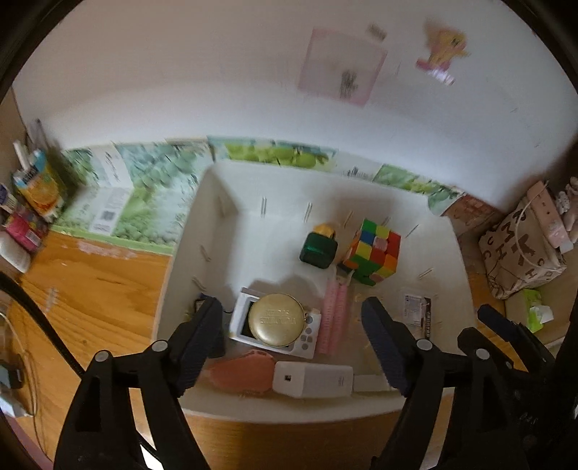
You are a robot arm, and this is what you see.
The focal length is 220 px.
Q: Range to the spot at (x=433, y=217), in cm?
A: Somewhere near 27.4 centimetres.
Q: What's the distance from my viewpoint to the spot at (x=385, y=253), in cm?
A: 24.1 centimetres or so.
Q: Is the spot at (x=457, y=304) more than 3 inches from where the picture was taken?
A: Yes
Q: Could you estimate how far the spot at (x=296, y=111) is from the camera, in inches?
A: Its depth is about 8.1 inches.
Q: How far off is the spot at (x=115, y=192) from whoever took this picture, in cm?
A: The spot at (x=115, y=192) sits about 29.2 centimetres away.
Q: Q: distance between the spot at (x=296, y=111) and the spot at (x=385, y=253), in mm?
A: approx 186 millimetres
